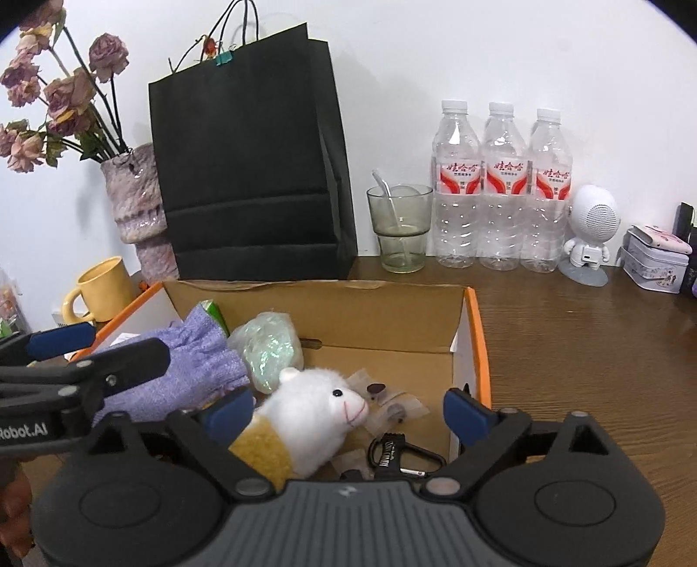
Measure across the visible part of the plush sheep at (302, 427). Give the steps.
Real span ~ 5.5 cm
Opposite edges: (267, 398), (335, 454)
Apparent span = sqrt((335 - 267)**2 + (454 - 398)**2) = 88 px
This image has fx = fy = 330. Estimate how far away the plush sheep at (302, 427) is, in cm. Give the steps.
Distance = focal length * real span / apparent span = 330 * 5.5 / 88 = 20.6 cm
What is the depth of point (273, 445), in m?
0.163
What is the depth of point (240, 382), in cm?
21.9
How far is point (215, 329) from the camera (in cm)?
22.0
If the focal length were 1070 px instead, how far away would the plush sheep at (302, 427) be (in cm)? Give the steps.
Distance = focal length * real span / apparent span = 1070 * 5.5 / 88 = 66.9 cm
